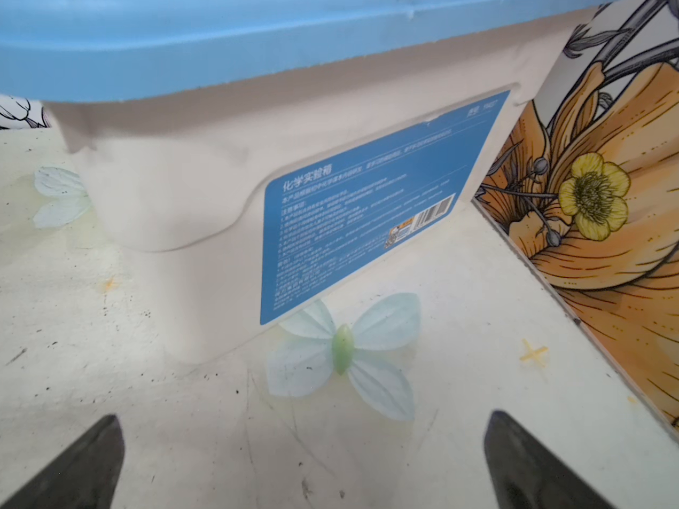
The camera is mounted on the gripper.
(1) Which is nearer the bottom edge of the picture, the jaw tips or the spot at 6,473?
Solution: The spot at 6,473
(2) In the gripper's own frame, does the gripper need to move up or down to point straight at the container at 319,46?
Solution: Up
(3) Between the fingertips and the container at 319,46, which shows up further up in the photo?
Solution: The container at 319,46
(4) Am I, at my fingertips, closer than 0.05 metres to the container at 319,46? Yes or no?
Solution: No
